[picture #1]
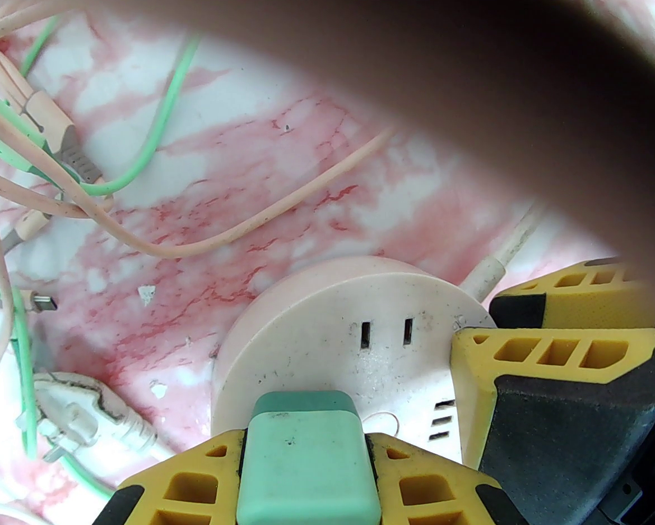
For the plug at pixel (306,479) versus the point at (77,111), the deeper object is the point at (77,111).
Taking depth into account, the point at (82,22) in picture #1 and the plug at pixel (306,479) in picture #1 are 15.2 cm apart.
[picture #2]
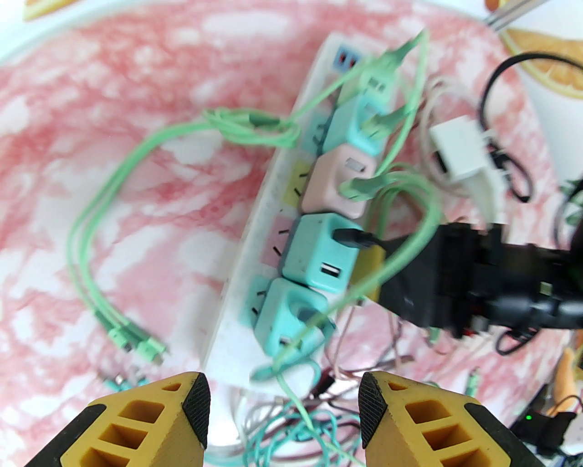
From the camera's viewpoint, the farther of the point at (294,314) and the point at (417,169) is the point at (417,169).
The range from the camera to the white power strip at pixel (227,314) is 18.7 cm.
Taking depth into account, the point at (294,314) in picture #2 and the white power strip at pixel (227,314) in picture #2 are 5.1 cm apart.
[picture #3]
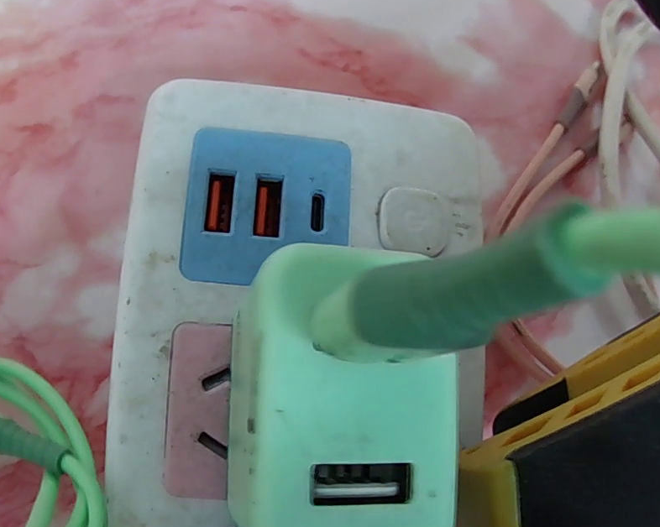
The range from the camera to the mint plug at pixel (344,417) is 6.5 cm.
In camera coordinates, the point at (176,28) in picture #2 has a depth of 22.0 cm.
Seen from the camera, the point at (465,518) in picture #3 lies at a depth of 8.7 cm.
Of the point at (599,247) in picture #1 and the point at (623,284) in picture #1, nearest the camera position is the point at (623,284) in picture #1.
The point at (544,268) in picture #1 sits 14.6 cm from the camera.
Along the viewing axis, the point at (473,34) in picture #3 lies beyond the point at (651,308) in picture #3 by 2.7 cm.
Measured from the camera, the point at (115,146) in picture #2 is 20.2 cm away.
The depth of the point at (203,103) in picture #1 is 10.7 cm.
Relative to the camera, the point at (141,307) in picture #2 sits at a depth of 20.1 cm.
